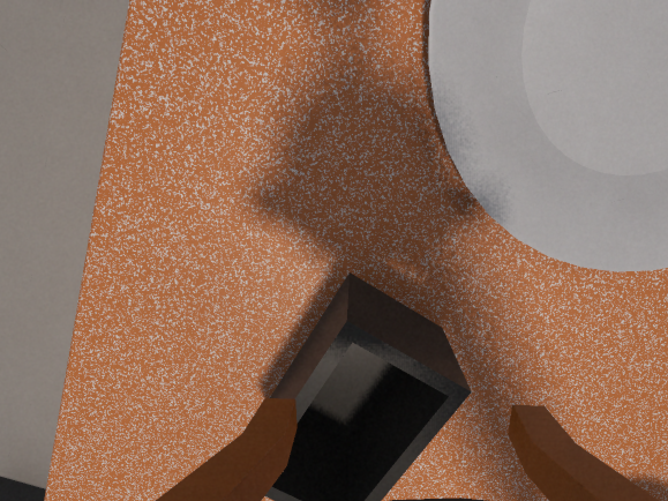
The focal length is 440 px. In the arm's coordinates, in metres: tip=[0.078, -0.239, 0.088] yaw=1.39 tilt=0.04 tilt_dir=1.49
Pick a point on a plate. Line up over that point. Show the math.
Plate: pixel (609, 122)
Where the gripper would land: (380, 281)
Offset right in the image ≈ 0.112 m
Offset up in the image ≈ 0.086 m
Image right, in the arm's axes = (cos(yaw), sin(yaw)) = (cos(1.39), sin(1.39)) = (0.180, 0.984)
Image up, in the arm's axes = (-sin(yaw), cos(yaw)) = (-0.984, 0.180)
Move = offset right · image right + offset up · image up = 0.112 · (0.180, 0.984) + 0.086 · (-0.984, 0.180) = (-0.064, 0.126) m
New position = tip + move = (0.078, -0.239) + (-0.064, 0.126) = (0.014, -0.113) m
Length of the move = √((-0.064)² + 0.126²) = 0.141 m
Lined up before moving (within 0.02 m)? 0.141 ≥ 0.02, so no
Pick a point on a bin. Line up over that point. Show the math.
Bin: pixel (363, 399)
Where the gripper would land: (380, 281)
Offset right in the image ≈ -0.008 m
Offset up in the image ≈ -0.079 m
Image right, in the arm's axes = (cos(yaw), sin(yaw)) = (cos(1.39), sin(1.39)) = (0.180, 0.984)
Image up, in the arm's axes = (-sin(yaw), cos(yaw)) = (-0.984, 0.180)
Move = offset right · image right + offset up · image up = -0.008 · (0.180, 0.984) + (-0.079) · (-0.984, 0.180) = (0.076, -0.022) m
New position = tip + move = (0.078, -0.239) + (0.076, -0.022) = (0.154, -0.261) m
Length of the move = √(0.076² + (-0.022)²) = 0.079 m
Lined up before moving (within 0.02 m)? 0.079 ≥ 0.02, so no
